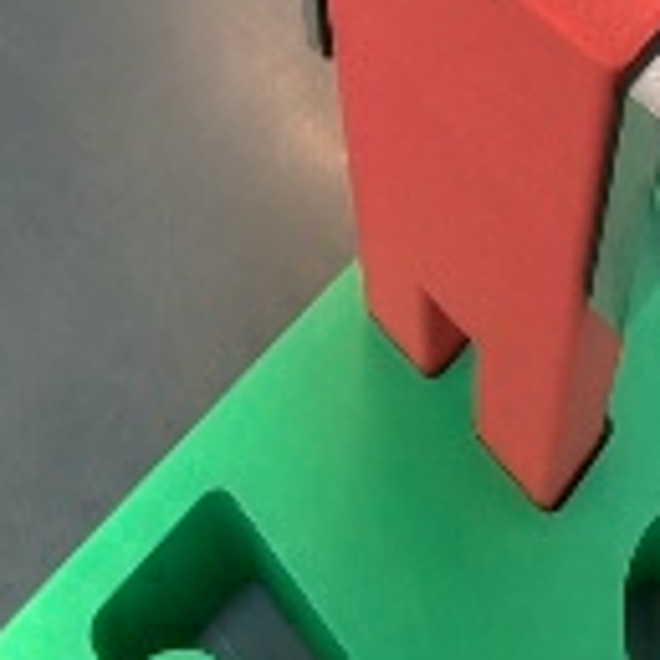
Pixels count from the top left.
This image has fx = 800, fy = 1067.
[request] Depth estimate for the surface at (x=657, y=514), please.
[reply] 180 millimetres
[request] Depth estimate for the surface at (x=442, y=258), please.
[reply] 157 millimetres
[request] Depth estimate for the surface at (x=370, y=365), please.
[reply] 202 millimetres
